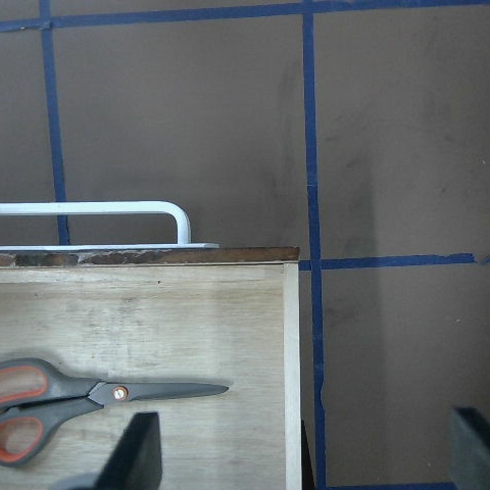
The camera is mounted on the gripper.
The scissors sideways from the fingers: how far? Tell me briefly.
7.2 in to the left, approximately.
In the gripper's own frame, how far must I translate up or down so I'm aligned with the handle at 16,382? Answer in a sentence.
It's 2.5 in down.
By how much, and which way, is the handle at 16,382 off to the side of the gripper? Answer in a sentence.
It comes to 7.9 in to the left.
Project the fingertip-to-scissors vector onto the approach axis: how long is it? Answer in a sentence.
I'd say 7.5 in.
